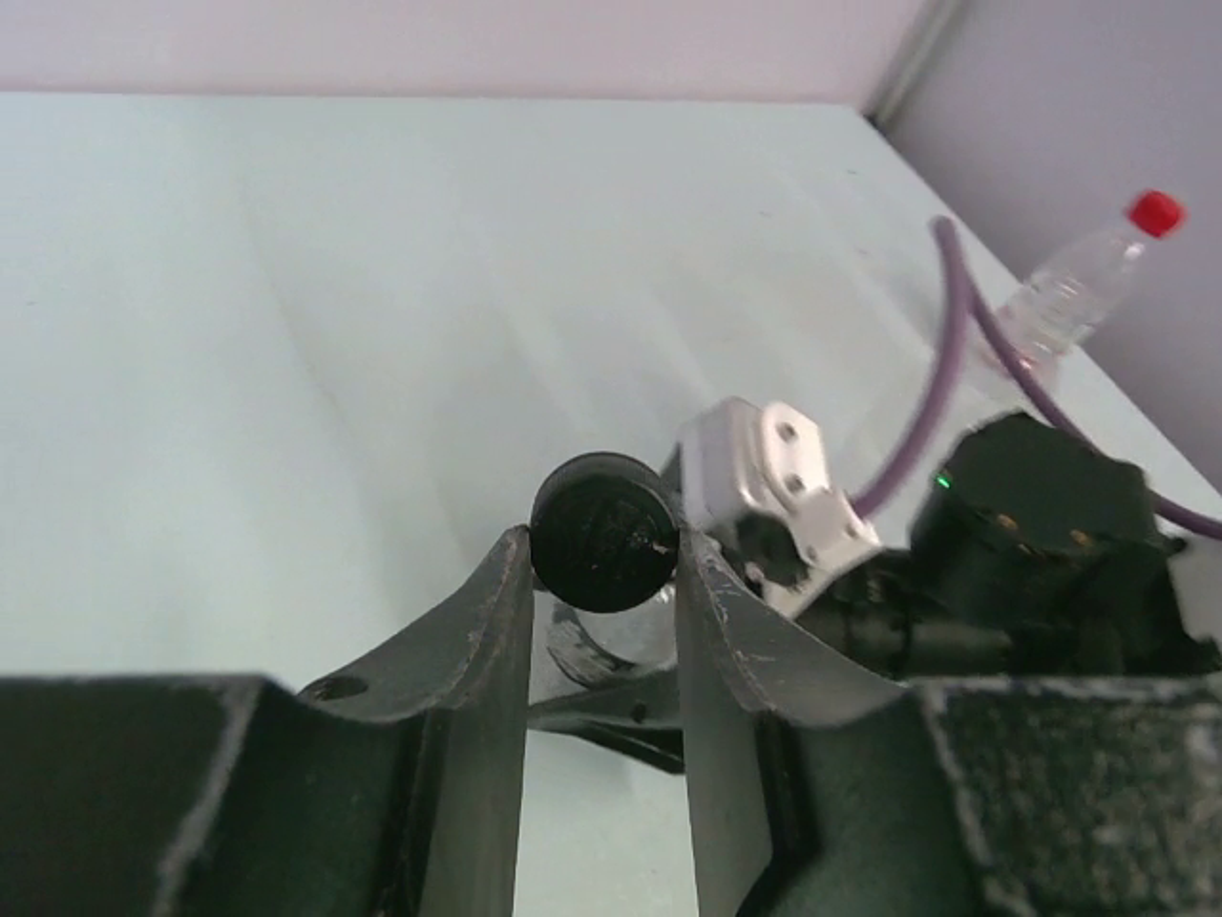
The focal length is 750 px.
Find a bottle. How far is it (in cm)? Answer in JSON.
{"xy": [1083, 281], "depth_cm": 53.3}
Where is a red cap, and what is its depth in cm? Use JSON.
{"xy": [1156, 211], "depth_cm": 49.5}
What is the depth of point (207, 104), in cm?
54.5
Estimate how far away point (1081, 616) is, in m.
0.261
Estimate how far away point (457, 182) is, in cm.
57.4
